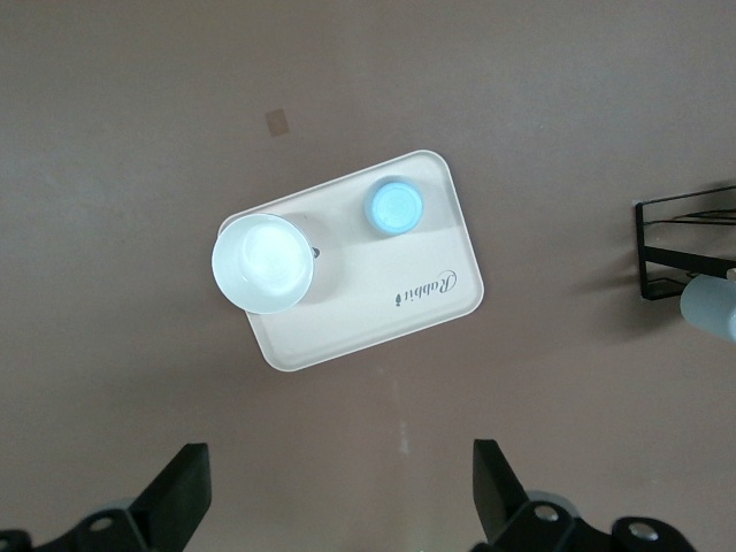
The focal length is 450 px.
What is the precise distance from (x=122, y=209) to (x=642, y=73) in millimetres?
671

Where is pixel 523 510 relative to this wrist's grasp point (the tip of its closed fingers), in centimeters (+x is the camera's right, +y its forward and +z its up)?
(4.8, -5.6, 0.6)

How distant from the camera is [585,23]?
529mm

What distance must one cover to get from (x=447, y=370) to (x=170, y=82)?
511 mm

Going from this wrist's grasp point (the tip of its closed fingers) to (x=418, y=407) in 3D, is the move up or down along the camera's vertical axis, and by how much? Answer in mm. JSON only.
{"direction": "down", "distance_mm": 115}

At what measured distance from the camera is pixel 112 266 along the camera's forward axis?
582mm

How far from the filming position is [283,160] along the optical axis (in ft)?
1.829

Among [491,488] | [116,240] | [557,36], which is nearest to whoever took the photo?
[491,488]

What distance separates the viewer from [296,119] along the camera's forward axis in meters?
0.548

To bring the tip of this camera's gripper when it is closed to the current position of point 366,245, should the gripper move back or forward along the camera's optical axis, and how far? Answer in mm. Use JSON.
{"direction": "forward", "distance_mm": 414}

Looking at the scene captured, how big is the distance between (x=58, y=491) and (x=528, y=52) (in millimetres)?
879

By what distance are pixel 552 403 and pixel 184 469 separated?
594mm

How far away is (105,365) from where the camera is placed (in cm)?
60.9

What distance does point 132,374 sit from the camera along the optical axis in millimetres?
611

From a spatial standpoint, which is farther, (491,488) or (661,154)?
(661,154)

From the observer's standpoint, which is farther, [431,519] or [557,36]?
[431,519]

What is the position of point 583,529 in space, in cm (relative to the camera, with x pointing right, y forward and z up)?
(4.9, 10.3, -5.8)

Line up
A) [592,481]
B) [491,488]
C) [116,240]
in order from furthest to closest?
[592,481] → [116,240] → [491,488]

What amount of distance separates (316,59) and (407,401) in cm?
46.0

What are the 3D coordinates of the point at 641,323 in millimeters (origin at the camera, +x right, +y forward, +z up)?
(368, 603, -58)

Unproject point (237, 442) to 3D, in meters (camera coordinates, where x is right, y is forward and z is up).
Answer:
(-0.191, 0.633, -0.230)

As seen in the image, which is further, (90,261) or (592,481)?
(592,481)

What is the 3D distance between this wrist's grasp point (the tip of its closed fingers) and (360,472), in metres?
0.524

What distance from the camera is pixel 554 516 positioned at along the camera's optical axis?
101 millimetres

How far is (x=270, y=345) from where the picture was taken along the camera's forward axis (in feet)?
1.979

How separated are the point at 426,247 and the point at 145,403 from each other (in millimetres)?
444

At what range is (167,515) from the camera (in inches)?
4.68
